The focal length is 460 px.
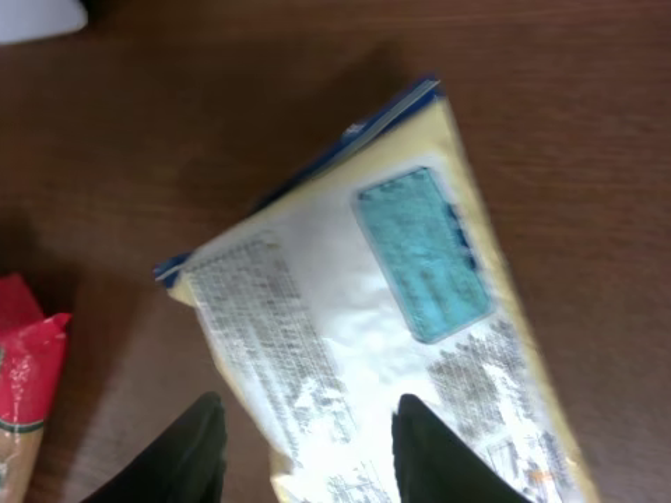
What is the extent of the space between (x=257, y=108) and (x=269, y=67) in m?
0.022

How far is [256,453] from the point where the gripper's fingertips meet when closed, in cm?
15.3

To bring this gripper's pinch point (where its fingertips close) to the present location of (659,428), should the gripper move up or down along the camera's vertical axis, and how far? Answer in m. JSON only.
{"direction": "down", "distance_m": 0.037}

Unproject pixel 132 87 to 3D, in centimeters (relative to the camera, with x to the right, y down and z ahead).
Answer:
(-11.8, -9.6, 25.6)

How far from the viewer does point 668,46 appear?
196 mm

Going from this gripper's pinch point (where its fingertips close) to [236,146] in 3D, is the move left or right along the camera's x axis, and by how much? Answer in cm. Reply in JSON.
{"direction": "left", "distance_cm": 4.6}

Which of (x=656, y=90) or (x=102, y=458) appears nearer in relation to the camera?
(x=656, y=90)

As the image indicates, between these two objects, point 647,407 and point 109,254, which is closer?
point 647,407

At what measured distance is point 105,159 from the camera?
258 millimetres

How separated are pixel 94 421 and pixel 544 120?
0.925ft

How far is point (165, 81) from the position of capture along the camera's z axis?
9.87 inches

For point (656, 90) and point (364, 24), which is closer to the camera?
point (656, 90)

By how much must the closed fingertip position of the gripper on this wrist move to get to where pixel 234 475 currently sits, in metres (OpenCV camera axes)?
(-0.046, 0.081, 0.135)

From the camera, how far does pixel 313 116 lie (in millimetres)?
230

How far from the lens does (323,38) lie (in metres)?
0.230

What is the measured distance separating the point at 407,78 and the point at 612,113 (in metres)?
0.090

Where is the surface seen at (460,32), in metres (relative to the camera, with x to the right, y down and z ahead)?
(0.058, -0.103, 0.215)

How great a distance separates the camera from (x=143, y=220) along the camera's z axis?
0.820 ft

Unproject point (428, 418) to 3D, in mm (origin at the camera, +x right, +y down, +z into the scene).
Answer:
(16, 29, 80)

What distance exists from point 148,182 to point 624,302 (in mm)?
240

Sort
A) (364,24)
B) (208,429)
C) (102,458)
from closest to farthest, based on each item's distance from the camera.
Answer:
(208,429) → (364,24) → (102,458)

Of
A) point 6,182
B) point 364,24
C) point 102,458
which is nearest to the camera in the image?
point 364,24

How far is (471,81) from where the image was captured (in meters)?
0.213

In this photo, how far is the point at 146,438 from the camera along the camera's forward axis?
24.3 cm

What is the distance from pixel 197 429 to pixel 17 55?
31.5cm

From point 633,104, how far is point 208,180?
201 mm

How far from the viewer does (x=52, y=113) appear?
0.269 meters
